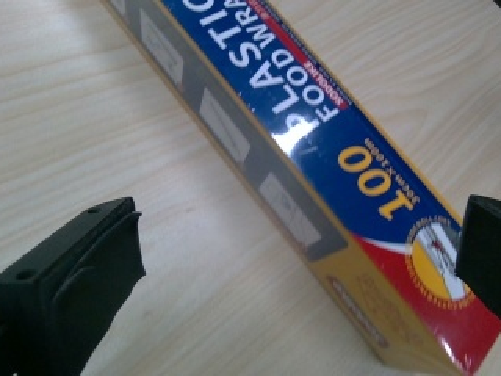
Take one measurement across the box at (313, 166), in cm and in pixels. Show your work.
Physical span ≈ 6.8 cm
Edge pixels: (263, 206), (373, 120)
Span in pixels = √((373 - 263)² + (206 - 120)²) = 140 px
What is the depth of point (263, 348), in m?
0.155
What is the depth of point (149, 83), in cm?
19.0
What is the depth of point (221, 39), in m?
0.149
